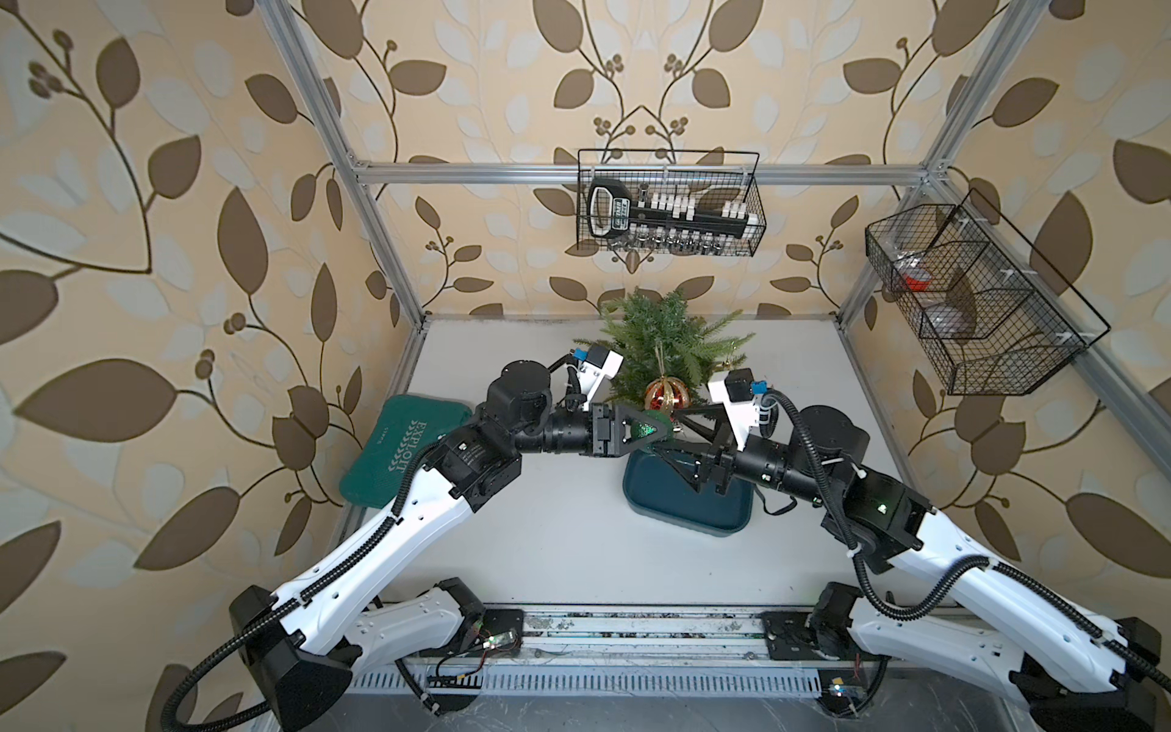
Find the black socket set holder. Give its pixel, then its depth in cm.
(670, 221), 85.1 cm
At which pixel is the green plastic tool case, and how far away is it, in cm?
(405, 426), 96.4 cm
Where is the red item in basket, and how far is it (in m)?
(913, 285), 0.837 m
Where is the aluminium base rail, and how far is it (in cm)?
(599, 634), 76.4 cm
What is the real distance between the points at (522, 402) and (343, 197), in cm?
75.5
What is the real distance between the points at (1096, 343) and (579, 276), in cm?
94.3
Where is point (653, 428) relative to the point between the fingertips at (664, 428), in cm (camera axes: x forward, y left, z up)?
-3.3, 1.8, 0.5
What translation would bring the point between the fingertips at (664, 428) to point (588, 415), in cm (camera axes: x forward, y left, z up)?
-4.0, 10.1, 2.2
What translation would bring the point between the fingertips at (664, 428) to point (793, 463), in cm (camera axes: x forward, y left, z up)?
-11.3, -12.7, -2.2
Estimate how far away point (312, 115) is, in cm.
83.8
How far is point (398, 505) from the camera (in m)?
0.459
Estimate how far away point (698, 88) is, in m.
0.825
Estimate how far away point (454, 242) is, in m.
1.092
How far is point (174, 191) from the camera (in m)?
0.580
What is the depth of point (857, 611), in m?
0.636
